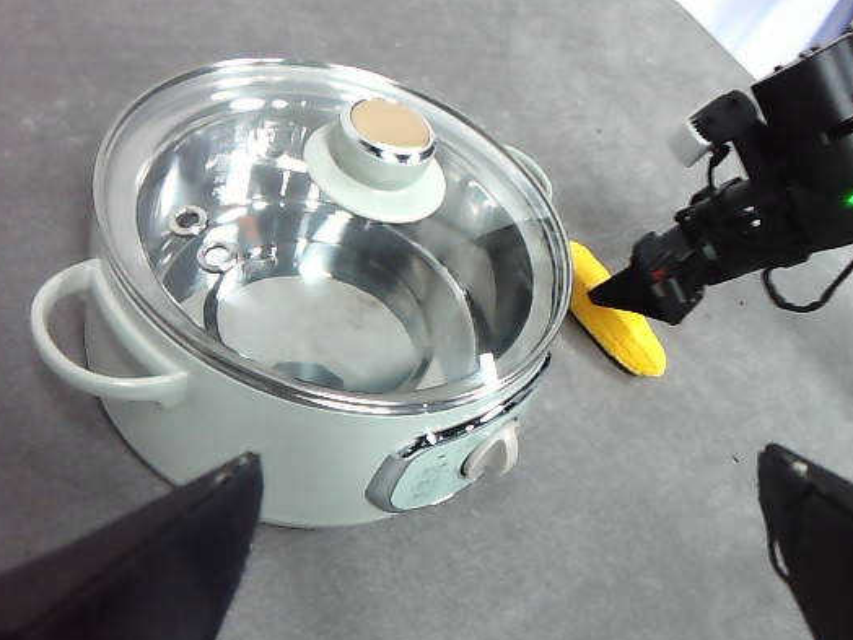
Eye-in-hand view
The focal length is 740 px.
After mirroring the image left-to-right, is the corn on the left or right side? left
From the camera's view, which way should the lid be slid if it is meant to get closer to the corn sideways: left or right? right
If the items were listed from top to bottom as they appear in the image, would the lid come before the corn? yes
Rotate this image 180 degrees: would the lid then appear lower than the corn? yes
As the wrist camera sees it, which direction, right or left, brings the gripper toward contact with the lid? left
